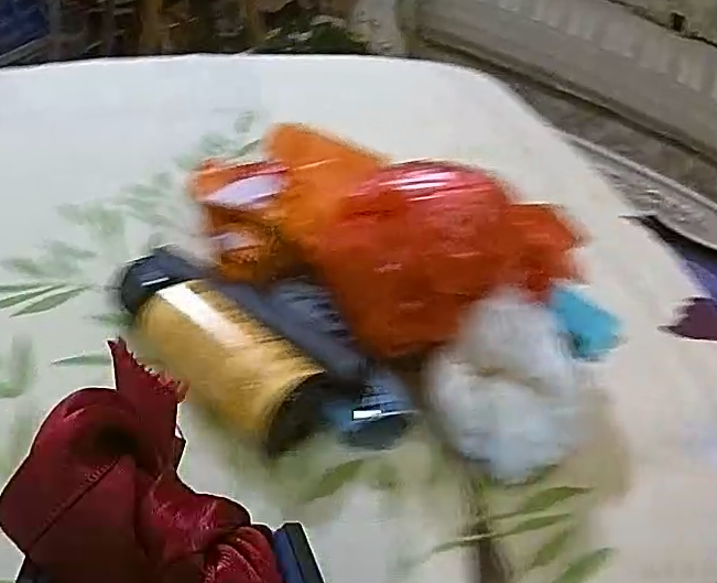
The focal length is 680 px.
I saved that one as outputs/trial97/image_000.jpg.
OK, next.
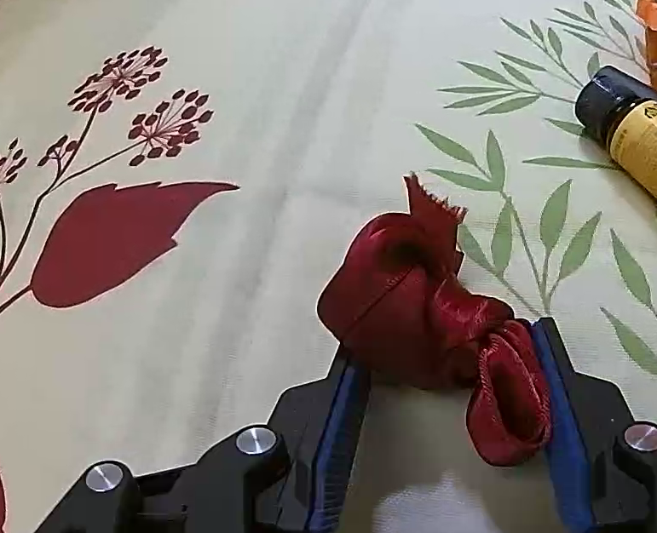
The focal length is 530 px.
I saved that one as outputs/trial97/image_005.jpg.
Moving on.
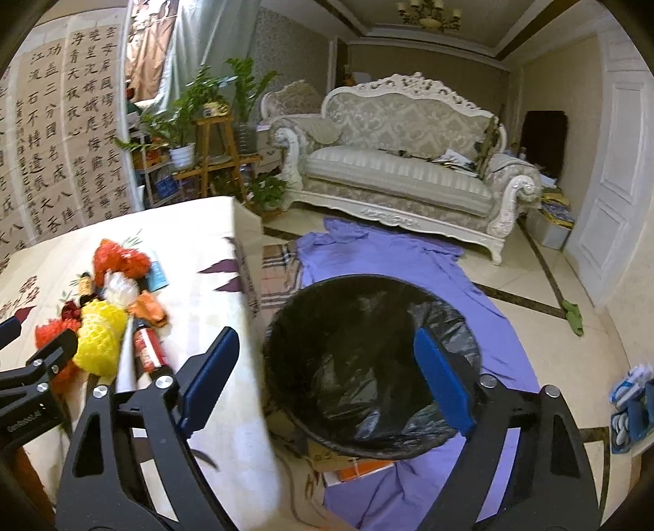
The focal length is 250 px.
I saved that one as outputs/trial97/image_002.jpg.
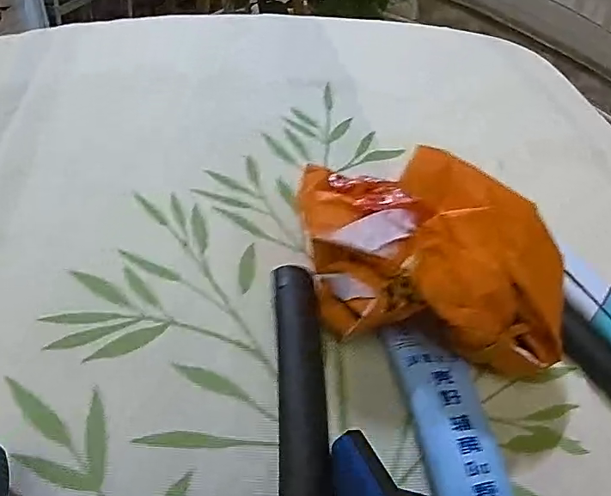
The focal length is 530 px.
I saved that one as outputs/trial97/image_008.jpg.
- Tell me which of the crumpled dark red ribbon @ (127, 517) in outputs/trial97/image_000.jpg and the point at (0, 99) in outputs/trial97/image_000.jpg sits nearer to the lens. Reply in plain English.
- The crumpled dark red ribbon @ (127, 517) in outputs/trial97/image_000.jpg is nearer.
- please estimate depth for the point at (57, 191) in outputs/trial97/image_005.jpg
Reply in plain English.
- 20.1 centimeters, roughly.
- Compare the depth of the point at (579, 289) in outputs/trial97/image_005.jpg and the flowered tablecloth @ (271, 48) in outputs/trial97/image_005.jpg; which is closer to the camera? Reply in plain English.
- It looks like the point at (579, 289) in outputs/trial97/image_005.jpg is nearer.
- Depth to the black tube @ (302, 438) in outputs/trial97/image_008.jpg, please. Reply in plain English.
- Maybe 11.8 centimeters.
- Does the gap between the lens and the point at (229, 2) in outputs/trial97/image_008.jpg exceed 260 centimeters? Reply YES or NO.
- NO
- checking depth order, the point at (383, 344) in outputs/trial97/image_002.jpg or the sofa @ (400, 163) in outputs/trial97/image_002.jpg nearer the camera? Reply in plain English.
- That's the point at (383, 344) in outputs/trial97/image_002.jpg.
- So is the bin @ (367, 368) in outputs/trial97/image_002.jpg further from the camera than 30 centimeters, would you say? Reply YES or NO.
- YES
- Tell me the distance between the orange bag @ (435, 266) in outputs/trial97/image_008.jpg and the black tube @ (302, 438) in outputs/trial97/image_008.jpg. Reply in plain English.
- Estimated: 5.1 centimeters.
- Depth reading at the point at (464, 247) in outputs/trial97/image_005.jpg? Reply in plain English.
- It's about 14.4 centimeters away.
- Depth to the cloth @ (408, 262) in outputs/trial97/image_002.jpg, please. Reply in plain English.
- About 139.7 centimeters from the camera.
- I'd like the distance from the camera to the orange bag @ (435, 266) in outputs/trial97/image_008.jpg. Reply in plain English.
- I'd say 12.3 centimeters.
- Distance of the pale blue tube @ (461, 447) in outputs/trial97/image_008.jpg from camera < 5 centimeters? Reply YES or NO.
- NO
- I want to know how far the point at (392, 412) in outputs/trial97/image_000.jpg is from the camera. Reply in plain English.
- The camera is 17.0 centimeters from the point at (392, 412) in outputs/trial97/image_000.jpg.
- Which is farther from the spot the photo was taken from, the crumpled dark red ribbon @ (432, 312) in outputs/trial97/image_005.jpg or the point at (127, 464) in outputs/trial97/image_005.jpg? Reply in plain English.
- the point at (127, 464) in outputs/trial97/image_005.jpg
